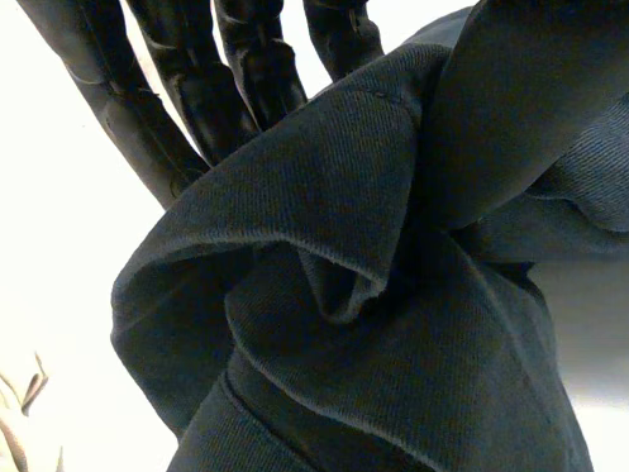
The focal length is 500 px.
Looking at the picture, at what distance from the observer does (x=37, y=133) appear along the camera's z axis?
670mm

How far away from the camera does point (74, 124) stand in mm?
658

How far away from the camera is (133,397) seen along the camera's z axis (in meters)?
0.346

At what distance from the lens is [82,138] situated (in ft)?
2.123

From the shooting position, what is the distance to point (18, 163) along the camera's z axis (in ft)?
2.103

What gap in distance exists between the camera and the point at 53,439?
0.323 meters
